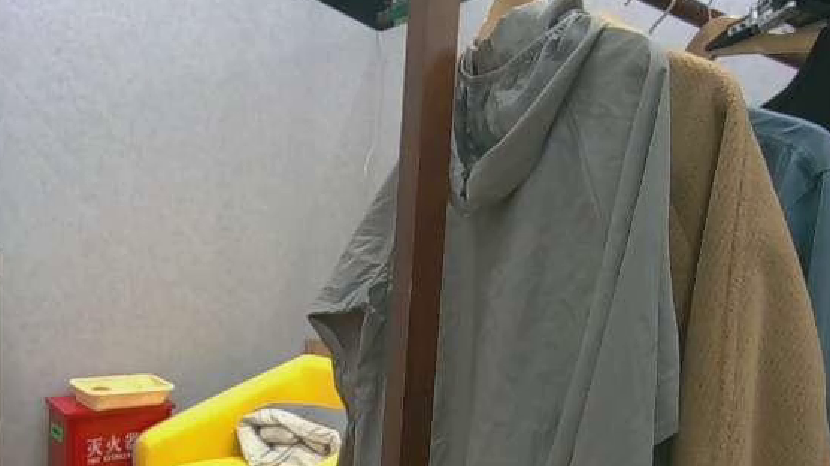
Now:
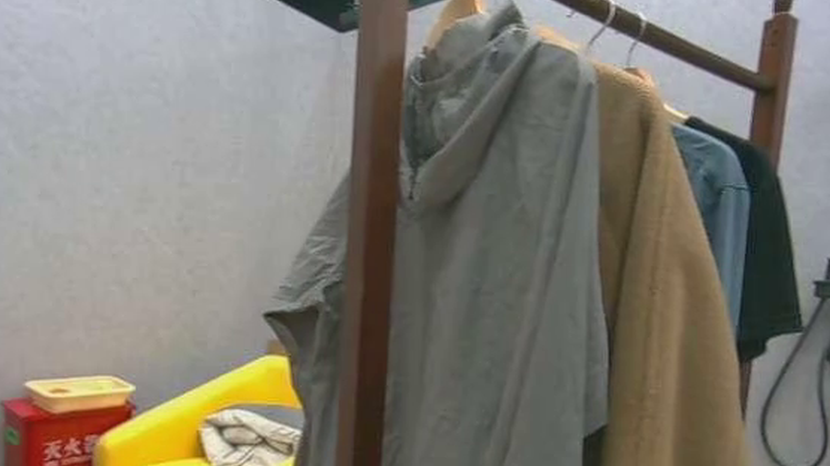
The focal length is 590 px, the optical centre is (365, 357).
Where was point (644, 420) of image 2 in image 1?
[718, 429]
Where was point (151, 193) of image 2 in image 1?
[191, 194]
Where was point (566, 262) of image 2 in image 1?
[635, 259]
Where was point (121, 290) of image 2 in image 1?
[161, 290]
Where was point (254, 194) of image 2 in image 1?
[292, 194]
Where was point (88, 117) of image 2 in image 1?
[131, 119]
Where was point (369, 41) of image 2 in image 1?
[419, 34]
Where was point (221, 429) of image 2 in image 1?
[258, 428]
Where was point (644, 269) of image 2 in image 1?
[718, 267]
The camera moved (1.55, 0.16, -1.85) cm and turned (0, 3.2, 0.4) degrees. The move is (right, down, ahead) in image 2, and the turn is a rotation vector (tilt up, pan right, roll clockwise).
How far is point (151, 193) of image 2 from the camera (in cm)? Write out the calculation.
Match in image 1: (191, 194)
Lens distortion: small
Without the rotation = (191, 194) rotated by (0, -3.2, -0.4) degrees = (153, 192)
Disparity in x = 153 − 151 = 2 px, too small to triangulate
Depth ≈ 217.1 cm
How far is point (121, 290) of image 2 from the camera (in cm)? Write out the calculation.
Match in image 1: (161, 290)
Lens distortion: small
Without the rotation = (161, 290) rotated by (0, -3.2, -0.4) degrees = (123, 290)
Disparity in x = 123 − 121 = 2 px, too small to triangulate
Depth ≈ 212.6 cm
